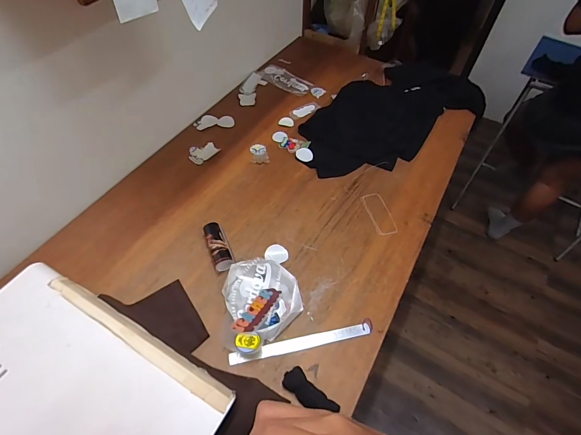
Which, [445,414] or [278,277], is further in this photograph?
[445,414]

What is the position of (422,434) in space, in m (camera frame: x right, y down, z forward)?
(0.532, 0.878, 1.344)

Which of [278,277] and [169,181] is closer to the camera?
[278,277]

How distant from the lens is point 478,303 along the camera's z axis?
5.477 ft

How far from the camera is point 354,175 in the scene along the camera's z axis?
1.09 metres

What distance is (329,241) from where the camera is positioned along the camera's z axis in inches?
37.03

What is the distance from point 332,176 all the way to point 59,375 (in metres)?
0.85

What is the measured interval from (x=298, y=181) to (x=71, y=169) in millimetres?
675

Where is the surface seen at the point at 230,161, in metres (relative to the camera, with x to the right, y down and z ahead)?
(-0.200, -0.186, 1.109)

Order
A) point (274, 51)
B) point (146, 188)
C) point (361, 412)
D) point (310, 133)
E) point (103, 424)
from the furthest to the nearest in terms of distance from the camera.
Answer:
point (274, 51) → point (361, 412) → point (310, 133) → point (146, 188) → point (103, 424)

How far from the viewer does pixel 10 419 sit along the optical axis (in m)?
0.53

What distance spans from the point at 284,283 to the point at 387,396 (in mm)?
931

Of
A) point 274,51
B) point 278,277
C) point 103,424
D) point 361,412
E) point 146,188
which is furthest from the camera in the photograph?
point 274,51

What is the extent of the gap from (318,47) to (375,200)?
94.8cm

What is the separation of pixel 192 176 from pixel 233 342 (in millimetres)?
555

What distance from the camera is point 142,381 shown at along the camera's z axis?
0.56 metres

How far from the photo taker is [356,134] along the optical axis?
122.2 cm

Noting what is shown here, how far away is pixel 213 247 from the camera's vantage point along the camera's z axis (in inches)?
34.55

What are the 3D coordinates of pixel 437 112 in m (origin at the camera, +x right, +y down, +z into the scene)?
(0.568, -0.406, 1.283)

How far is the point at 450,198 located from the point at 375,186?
1145 millimetres

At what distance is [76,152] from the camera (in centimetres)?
96.6

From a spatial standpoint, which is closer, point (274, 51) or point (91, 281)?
point (91, 281)

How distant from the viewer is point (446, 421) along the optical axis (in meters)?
1.36
